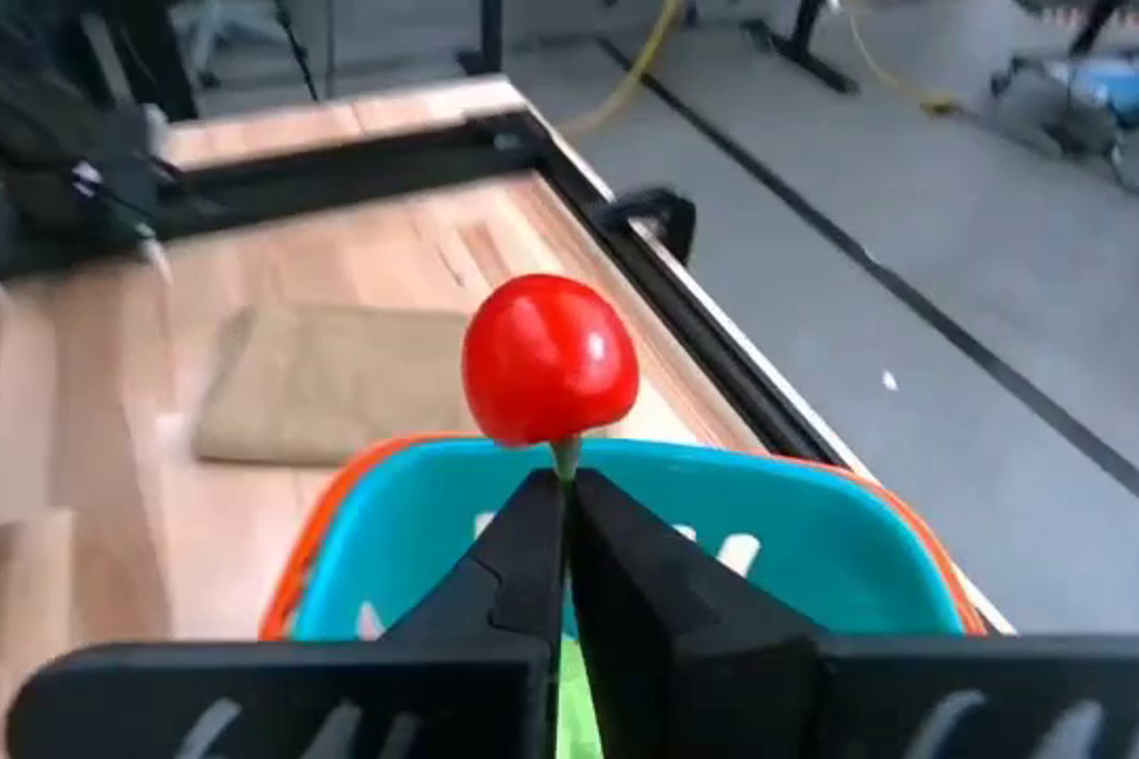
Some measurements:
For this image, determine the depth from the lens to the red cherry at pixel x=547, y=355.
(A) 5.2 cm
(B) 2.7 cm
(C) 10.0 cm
C
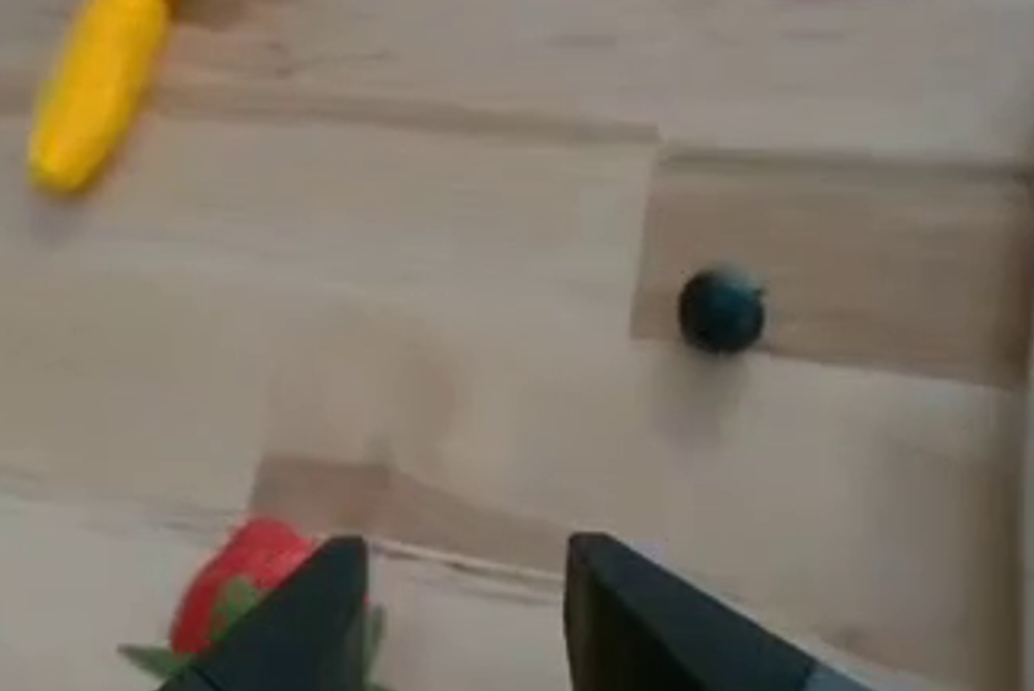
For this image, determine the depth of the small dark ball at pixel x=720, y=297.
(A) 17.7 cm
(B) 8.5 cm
A
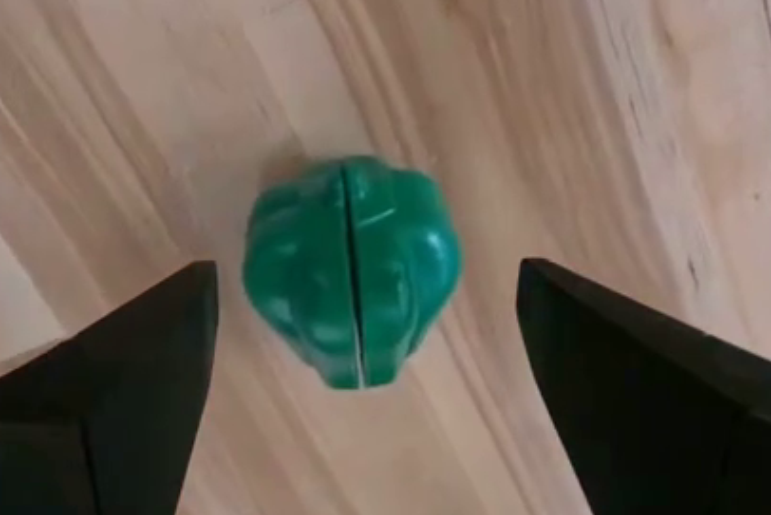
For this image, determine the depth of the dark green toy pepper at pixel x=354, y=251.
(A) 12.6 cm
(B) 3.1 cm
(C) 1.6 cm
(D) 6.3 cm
A
